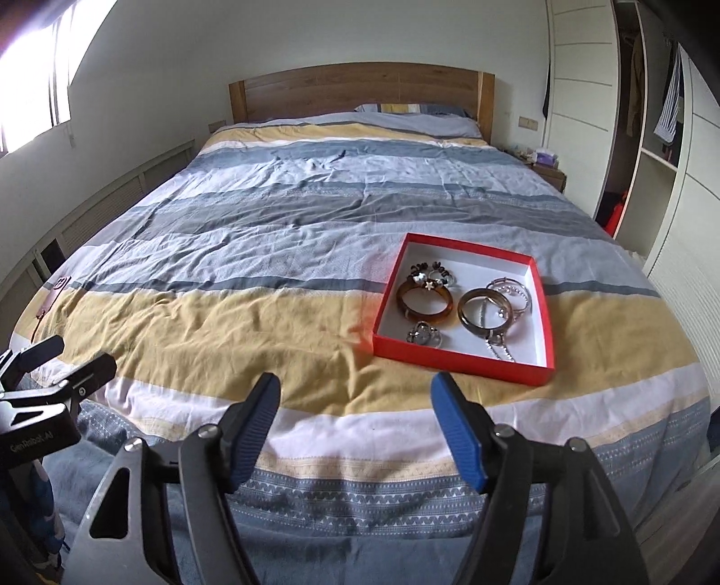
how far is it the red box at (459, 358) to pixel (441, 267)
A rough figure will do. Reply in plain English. That's roughly 17 centimeters.
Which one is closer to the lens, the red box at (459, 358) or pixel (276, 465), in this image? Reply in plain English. Pixel (276, 465) is nearer the lens.
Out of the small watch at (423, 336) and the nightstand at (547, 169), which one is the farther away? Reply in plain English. The nightstand, it's more distant.
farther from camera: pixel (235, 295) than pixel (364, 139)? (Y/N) N
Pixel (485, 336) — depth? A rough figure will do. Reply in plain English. Roughly 31 centimeters from the viewpoint.
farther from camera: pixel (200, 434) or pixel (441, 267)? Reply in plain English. I'd go with pixel (441, 267).
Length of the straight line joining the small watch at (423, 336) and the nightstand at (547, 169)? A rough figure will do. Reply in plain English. Roughly 182 centimeters.
